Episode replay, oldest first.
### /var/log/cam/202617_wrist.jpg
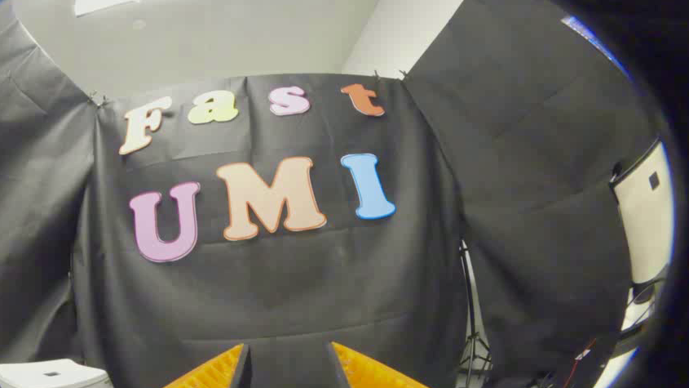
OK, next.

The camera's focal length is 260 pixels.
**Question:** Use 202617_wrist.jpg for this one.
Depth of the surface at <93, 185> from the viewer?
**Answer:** Measured from the camera, the surface at <93, 185> is 688 mm away.

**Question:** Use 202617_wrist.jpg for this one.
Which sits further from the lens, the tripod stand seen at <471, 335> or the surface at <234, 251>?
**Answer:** Of the surface at <234, 251> and the tripod stand seen at <471, 335>, the one with the larger depth is the tripod stand seen at <471, 335>.

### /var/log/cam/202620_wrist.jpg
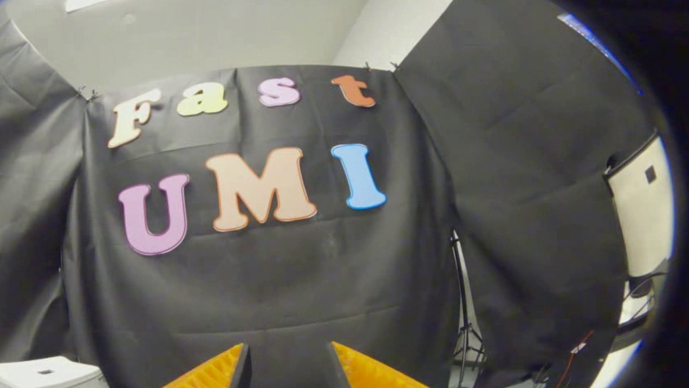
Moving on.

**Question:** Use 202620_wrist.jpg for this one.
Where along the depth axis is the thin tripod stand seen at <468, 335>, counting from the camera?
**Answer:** The thin tripod stand seen at <468, 335> has a depth from the camera of 930 mm.

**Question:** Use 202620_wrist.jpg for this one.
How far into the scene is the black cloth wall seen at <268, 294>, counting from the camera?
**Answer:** The camera depth at the black cloth wall seen at <268, 294> is 701 mm.

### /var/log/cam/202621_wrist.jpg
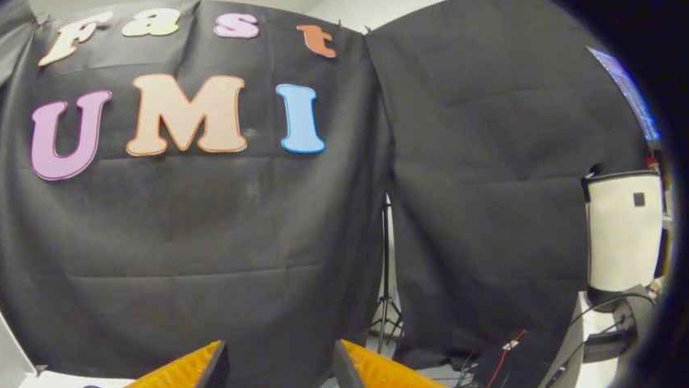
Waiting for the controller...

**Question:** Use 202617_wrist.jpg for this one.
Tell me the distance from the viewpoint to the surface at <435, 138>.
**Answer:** The distance from the camera to the surface at <435, 138> is 1252 mm.

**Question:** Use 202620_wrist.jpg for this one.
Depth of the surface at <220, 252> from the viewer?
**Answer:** As far as I can tell, the surface at <220, 252> is 717 mm from the camera.

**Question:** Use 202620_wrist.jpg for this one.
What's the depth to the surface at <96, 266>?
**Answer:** From the lens, the surface at <96, 266> is about 549 mm away.

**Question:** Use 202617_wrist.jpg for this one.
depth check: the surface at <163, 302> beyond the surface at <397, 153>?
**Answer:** no

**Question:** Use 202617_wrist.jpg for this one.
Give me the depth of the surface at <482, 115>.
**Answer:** Looking through the camera, the surface at <482, 115> is about 981 mm away.

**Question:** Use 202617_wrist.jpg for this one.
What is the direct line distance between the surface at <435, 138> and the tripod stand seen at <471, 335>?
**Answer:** As the crow flies, the surface at <435, 138> to the tripod stand seen at <471, 335> is 1069 mm.

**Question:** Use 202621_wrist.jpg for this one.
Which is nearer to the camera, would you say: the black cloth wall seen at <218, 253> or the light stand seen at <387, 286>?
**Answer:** Comparing the black cloth wall seen at <218, 253> and the light stand seen at <387, 286>, the smaller distance from the camera belongs to the black cloth wall.

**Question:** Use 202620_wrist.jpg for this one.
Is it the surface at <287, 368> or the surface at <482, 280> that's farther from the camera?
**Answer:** Between the surface at <287, 368> and the surface at <482, 280>, the one lying at greater depth is the surface at <482, 280>.

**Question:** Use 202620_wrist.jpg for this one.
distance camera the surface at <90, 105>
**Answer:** Relative to the camera, the surface at <90, 105> sits at a depth of 791 mm.

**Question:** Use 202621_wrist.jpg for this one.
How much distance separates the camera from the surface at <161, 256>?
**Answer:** The surface at <161, 256> has a depth from the camera of 515 mm.

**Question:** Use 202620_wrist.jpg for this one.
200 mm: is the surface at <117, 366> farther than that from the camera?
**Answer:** yes

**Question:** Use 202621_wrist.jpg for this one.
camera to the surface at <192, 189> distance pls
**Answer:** The surface at <192, 189> lies at roughly 606 mm from the camera.

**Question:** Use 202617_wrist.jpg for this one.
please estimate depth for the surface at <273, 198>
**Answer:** The image puts the surface at <273, 198> at a depth of 860 mm.

